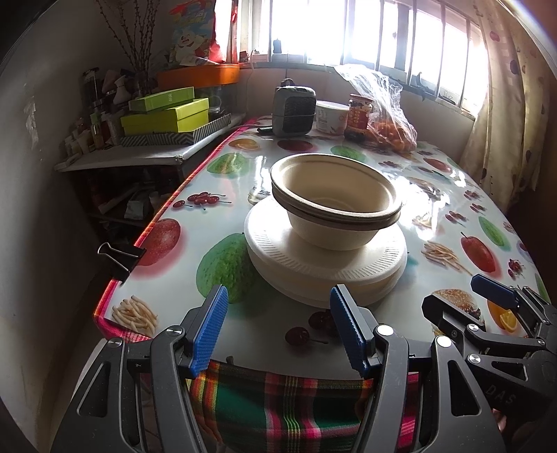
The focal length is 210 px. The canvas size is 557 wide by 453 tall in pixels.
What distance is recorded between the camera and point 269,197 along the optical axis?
27.2cm

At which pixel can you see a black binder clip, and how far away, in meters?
(118, 256), 0.209 meters

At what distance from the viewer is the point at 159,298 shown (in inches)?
7.08

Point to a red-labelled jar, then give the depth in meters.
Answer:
(358, 116), 0.482 meters

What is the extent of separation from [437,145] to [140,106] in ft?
3.602

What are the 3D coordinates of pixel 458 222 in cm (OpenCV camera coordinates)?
(32.9, -2.1, 28.6)

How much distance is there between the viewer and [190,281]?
0.646 ft

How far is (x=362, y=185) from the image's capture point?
0.233m

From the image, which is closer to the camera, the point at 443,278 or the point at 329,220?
the point at 329,220

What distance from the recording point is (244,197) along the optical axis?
30.2 cm

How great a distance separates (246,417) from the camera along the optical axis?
114 mm

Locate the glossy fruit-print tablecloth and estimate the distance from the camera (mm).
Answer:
[449,216], 298 mm

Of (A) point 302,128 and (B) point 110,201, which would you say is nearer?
(A) point 302,128

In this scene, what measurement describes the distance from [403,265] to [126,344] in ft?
0.737

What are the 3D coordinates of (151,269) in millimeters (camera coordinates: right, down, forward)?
(-137, 38, 204)

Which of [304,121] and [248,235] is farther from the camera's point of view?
[304,121]

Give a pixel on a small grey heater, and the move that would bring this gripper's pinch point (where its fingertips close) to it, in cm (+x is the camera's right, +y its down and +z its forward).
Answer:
[294, 106], offset (4.1, -33.9, 31.5)

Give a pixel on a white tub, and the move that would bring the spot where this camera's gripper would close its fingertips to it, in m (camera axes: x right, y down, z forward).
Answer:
[330,116], offset (0.152, -0.365, 0.397)

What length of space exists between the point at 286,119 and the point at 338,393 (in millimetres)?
522

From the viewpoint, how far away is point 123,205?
72.0 cm

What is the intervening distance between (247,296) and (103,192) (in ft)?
3.009

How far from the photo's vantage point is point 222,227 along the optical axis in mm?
255
